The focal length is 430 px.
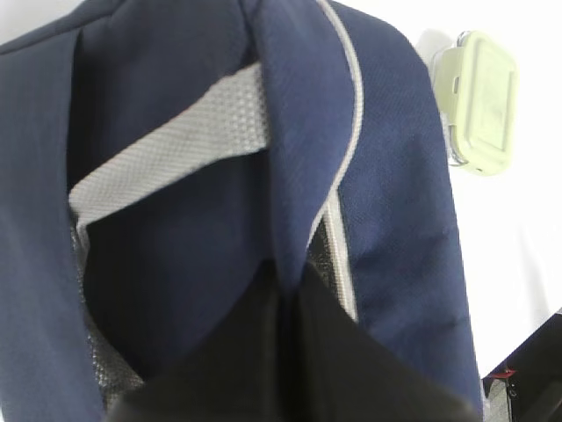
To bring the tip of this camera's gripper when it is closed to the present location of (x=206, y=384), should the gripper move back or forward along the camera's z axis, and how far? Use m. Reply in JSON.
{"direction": "back", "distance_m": 0.059}

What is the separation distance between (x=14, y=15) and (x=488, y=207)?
20.07 inches

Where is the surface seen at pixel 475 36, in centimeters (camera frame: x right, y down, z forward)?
(20.1, -16.5, 45.0)

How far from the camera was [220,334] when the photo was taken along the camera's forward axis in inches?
3.12

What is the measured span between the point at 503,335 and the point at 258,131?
55.2 cm

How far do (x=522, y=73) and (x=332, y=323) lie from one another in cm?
61.8

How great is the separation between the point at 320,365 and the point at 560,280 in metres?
0.680

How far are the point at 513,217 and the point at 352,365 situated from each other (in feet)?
1.862

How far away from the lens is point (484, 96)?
0.452m

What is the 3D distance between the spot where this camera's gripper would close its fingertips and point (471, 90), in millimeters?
398

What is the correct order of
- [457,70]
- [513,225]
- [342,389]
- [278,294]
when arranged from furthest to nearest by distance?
[513,225], [457,70], [278,294], [342,389]

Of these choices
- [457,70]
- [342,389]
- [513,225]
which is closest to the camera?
[342,389]

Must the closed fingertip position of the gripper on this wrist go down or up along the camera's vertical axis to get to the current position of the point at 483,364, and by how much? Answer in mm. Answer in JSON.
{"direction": "down", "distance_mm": 167}

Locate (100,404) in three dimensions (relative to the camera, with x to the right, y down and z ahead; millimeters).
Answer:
(-55, 64, 134)

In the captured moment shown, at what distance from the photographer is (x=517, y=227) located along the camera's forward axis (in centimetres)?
56.5

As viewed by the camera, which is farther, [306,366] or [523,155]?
[523,155]

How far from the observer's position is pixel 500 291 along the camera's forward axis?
53.9cm

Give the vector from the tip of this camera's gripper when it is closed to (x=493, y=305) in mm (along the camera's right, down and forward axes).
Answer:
(255, 101, 409)

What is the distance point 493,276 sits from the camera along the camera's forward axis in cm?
53.1

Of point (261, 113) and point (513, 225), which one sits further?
point (513, 225)

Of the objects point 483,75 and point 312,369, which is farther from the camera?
point 483,75

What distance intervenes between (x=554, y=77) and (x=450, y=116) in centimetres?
31.7

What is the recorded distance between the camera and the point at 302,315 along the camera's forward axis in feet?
0.294

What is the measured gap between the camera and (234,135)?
0.334 feet

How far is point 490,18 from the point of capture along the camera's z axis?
0.545 metres

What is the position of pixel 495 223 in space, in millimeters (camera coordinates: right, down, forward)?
(265, 34, 539)

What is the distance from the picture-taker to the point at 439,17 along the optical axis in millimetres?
491
